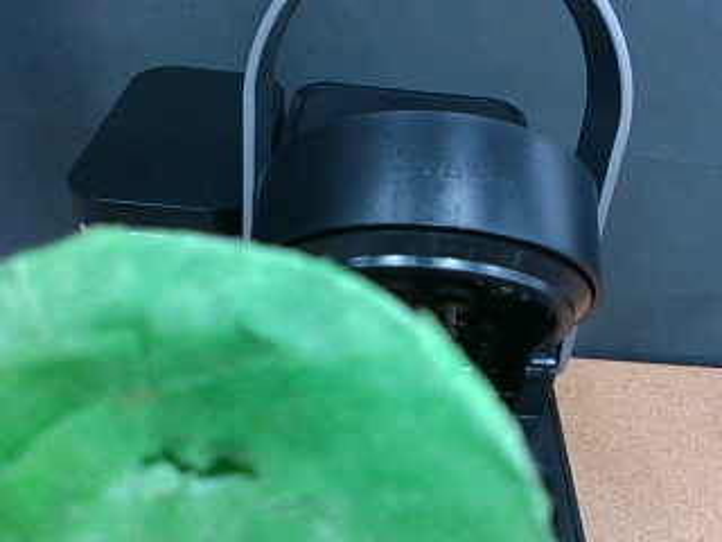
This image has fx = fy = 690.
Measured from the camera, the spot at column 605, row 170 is 8.8 in away.
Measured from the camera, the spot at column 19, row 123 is 20.7 in away.
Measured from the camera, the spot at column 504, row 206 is 6.8 in away.
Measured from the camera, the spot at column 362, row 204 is 6.8 in away.
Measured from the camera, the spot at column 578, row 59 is 20.3 in away.
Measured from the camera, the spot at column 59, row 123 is 20.7 in away.
